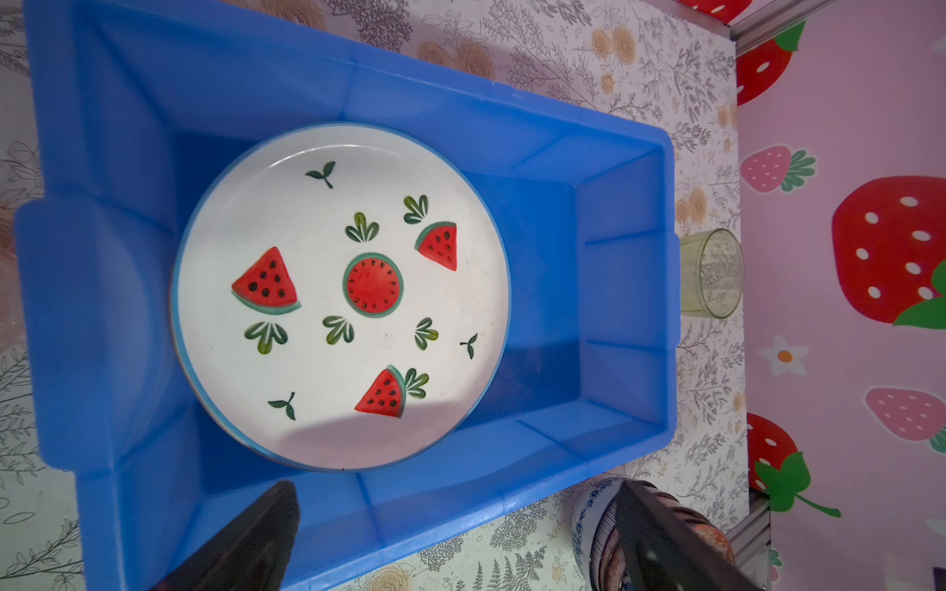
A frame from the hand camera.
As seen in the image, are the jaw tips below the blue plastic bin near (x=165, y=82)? Yes.
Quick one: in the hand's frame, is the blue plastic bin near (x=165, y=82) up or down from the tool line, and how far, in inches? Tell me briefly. Move 4.2 in up.
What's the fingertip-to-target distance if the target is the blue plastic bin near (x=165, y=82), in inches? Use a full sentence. Right now, the blue plastic bin near (x=165, y=82) is 8.4 in from the gripper tips.
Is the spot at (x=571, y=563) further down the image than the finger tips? Yes.
